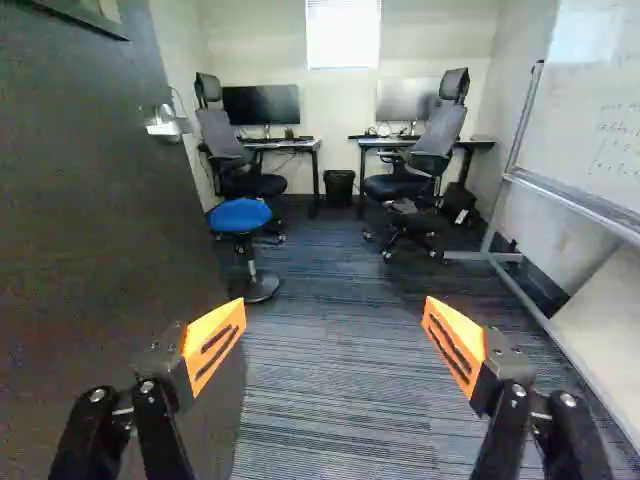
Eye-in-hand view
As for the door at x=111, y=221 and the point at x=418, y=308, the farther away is the point at x=418, y=308.
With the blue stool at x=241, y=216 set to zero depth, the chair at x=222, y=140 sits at 2.2 ft.
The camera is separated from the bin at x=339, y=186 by 9.1 ft.
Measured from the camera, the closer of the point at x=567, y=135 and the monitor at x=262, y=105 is the point at x=567, y=135.
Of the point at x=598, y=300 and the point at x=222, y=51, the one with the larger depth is the point at x=222, y=51.
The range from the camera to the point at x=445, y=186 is 9.2 ft.
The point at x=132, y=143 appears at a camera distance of 1.1 ft.
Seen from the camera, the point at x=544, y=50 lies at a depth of 5.0 ft.
